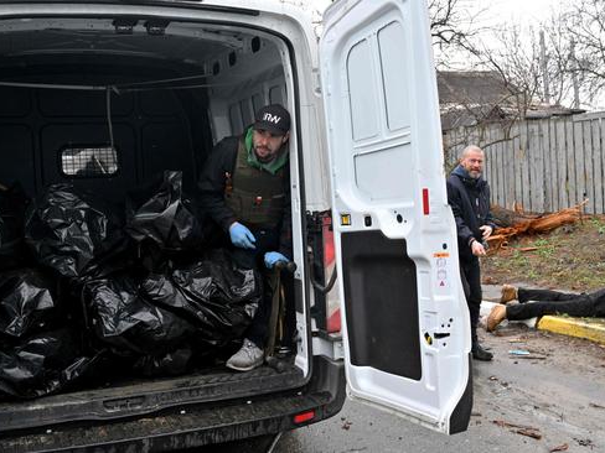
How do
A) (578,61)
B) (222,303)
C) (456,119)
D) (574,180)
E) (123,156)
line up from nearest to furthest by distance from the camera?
(222,303), (123,156), (574,180), (456,119), (578,61)

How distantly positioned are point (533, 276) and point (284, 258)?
6004 mm

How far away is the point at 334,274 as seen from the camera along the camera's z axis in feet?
12.0

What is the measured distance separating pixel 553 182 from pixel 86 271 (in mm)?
10533

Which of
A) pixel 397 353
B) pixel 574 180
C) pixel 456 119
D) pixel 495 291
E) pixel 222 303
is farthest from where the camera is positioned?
pixel 456 119

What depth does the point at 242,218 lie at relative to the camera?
4.33 meters

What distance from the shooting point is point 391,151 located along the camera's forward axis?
127 inches

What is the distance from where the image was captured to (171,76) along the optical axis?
5.52 metres

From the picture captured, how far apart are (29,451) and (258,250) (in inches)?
71.7

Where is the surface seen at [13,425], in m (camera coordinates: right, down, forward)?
(-1.27, 0.88, 3.11)

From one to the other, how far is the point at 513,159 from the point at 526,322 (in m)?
7.03

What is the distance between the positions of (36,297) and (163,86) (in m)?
2.46

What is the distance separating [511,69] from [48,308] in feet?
45.7

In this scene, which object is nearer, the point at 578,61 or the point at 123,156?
the point at 123,156

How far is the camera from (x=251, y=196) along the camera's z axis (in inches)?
169

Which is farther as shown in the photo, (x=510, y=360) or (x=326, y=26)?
(x=510, y=360)

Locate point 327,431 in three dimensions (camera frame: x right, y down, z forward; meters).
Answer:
(0.16, 1.32, 4.56)

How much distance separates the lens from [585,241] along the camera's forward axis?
10.3 metres

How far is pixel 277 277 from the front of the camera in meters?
4.14

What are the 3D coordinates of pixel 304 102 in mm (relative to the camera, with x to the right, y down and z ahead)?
(10, -647, 3678)

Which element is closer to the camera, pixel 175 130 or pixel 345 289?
pixel 345 289

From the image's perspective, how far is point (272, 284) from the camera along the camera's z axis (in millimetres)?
4237

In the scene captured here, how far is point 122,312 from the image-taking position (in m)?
3.85
